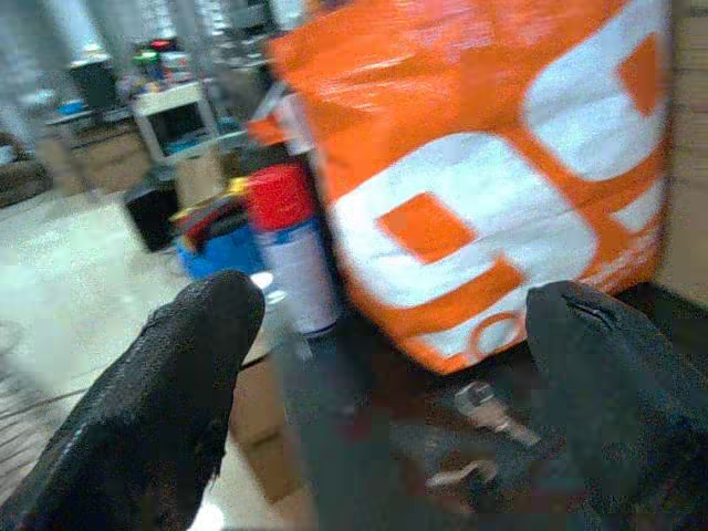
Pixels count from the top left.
How far is the red-capped spray can at <290, 249> to the keys at <487, 404> (millimeters)? I get 242mm.
Quick one: depth of the keys at <487, 404> (millimeters)? Approximately 388mm.
Work out how far the red-capped spray can at <290, 249> is from the camera's viewpoint. Measure in millimeters. I'd say 464mm.
How far is the point at <643, 154> from me, looking through this camera (millimeters)? 372mm from the camera.
farther from camera: the point at <486, 89> or the point at <178, 340>? The point at <486, 89> is farther.
